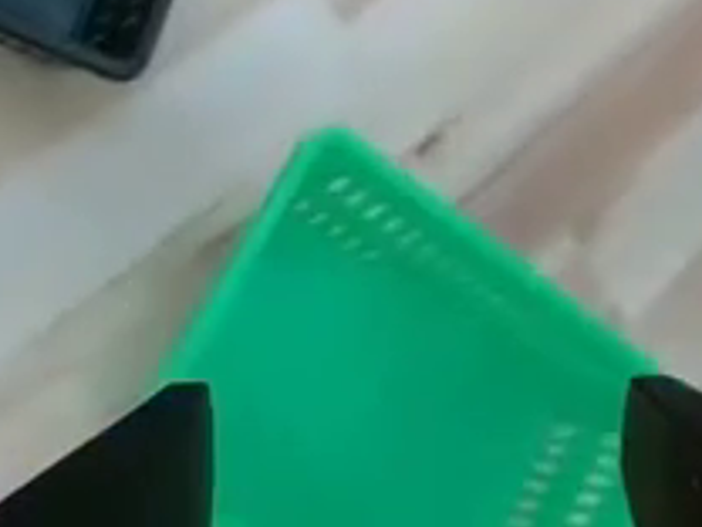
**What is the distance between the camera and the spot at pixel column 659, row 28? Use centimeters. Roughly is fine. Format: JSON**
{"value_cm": 44}

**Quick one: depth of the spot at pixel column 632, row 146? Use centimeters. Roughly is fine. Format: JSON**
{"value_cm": 43}

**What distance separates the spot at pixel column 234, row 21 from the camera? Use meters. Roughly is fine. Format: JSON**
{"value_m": 0.37}

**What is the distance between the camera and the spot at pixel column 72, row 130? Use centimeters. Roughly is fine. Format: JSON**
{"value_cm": 34}

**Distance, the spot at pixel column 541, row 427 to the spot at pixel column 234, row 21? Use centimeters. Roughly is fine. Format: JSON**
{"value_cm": 18}

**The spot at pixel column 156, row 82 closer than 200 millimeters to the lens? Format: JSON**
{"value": false}

